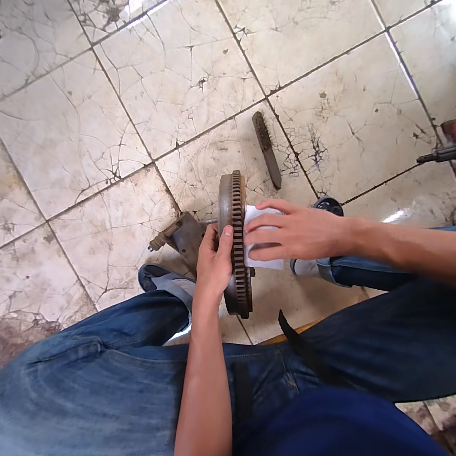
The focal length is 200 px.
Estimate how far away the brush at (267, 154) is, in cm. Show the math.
Edges: (255, 112), (280, 189)
Actual span across the line of sight ~ 25.0 cm
Apparent span = sqrt((280 - 255)**2 + (189 - 112)**2) = 81 px
Distance from the camera = focal length * actual span / apparent span = 200 * 25.0 / 81 = 61.7 cm
